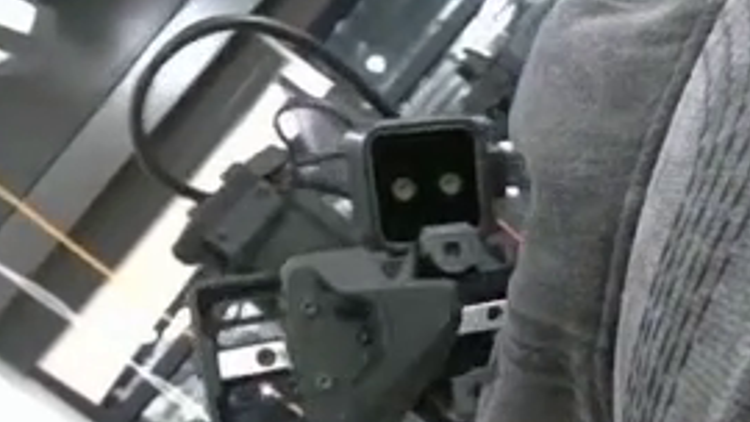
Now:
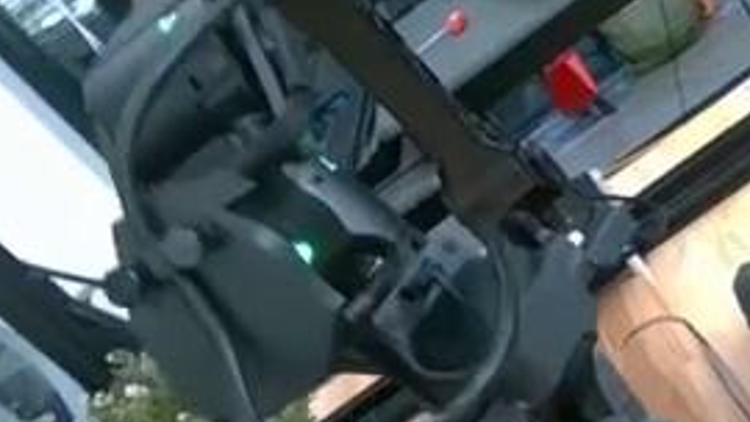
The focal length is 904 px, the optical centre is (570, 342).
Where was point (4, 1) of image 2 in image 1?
[150, 414]
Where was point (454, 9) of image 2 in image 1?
hidden
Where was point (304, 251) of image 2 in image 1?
out of view
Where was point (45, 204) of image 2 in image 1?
out of view
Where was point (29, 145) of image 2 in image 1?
out of view
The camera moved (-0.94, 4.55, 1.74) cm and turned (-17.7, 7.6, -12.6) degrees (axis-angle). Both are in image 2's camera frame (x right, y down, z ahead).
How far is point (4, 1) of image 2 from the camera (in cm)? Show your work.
Same point in image 1: (150, 414)
Lens distortion: too large to triangulate
Depth by eye ≈ 333.5 cm
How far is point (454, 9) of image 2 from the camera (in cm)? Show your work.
Same point in image 1: hidden, so can't triangulate
Depth by eye ≈ 138.3 cm
